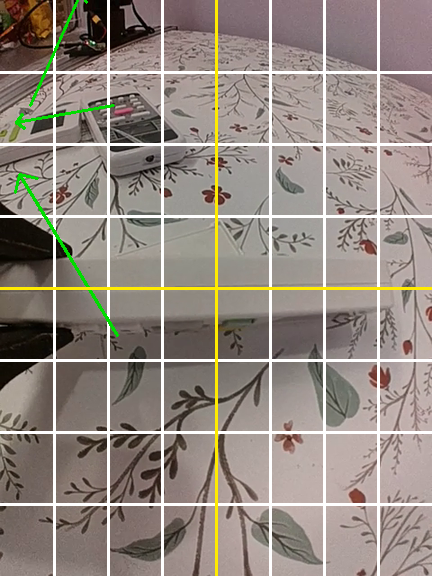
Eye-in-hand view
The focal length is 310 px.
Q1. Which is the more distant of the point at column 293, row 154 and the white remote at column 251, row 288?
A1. point at column 293, row 154

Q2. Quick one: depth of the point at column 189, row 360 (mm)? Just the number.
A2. 117

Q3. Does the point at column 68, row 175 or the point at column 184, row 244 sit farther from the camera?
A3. point at column 68, row 175

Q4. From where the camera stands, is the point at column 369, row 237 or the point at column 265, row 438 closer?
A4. point at column 265, row 438

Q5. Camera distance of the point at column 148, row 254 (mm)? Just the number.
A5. 144

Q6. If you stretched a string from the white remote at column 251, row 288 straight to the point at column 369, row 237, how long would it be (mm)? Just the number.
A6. 115

